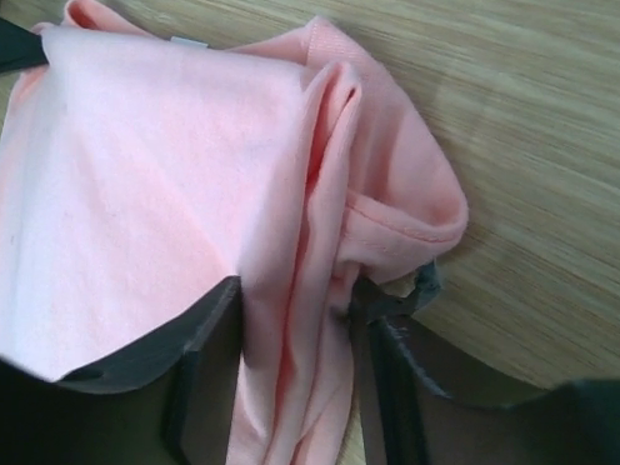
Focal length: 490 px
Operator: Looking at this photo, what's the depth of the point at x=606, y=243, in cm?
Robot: 11.3 centimeters
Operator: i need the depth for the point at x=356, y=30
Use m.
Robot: 0.154 meters
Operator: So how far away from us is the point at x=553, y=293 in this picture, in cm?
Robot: 11.9 centimeters
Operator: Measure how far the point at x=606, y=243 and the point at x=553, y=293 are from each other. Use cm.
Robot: 1.7 centimeters
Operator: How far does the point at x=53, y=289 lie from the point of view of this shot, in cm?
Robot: 22.3 centimeters
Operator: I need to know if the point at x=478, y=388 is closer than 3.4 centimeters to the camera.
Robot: no
